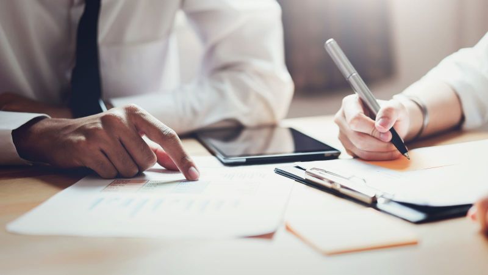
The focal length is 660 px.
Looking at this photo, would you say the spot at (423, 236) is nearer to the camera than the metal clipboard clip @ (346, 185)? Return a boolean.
true
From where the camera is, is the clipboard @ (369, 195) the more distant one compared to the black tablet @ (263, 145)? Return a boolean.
false
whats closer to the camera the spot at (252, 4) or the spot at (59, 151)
the spot at (59, 151)
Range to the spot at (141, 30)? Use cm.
approximately 108.4 cm
